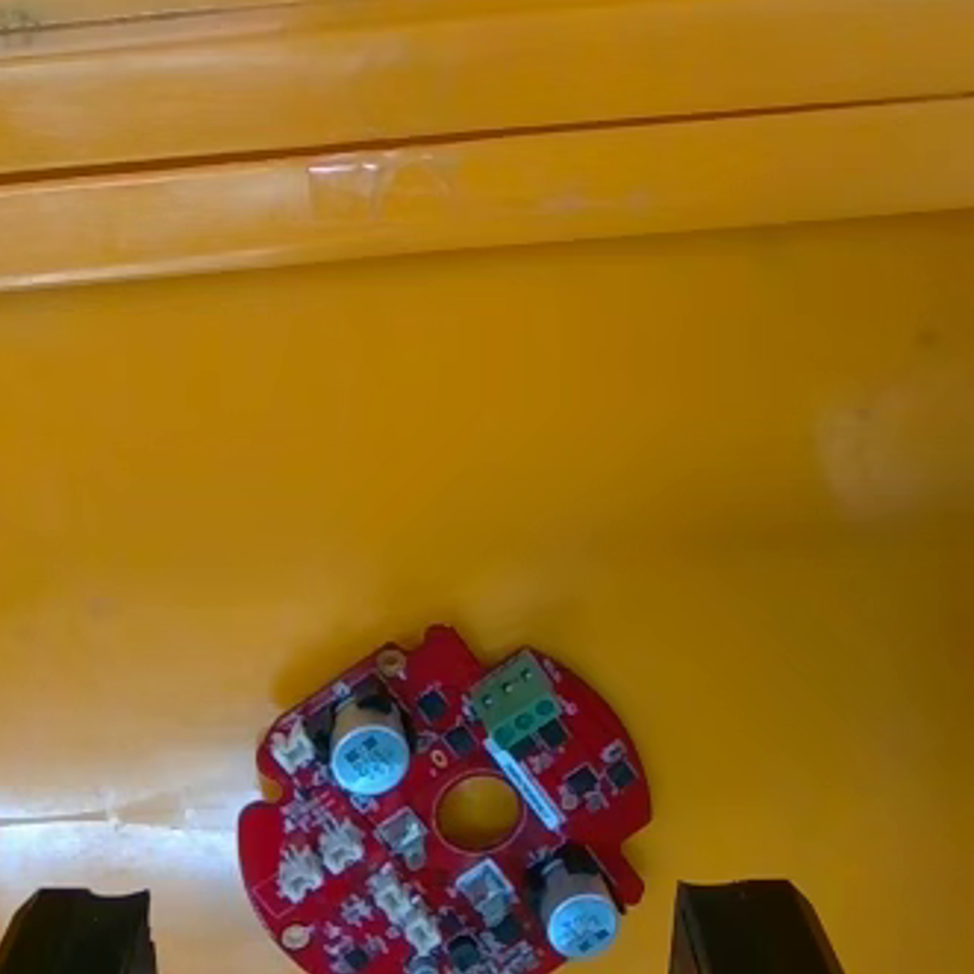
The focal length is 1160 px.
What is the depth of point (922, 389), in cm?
23.5
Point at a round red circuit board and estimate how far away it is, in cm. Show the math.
Pixel: (448, 857)
Edge pixels: (281, 946), (616, 712)
Apparent size = √((616 − 281)² + (946 − 712)²) = 409 px
True size ≈ 9.1 cm
Depth = focal length × true size ÷ apparent size = 1160 × 9.1 ÷ 409 = 25.8 cm
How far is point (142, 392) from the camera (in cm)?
23.6
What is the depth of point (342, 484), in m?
0.241
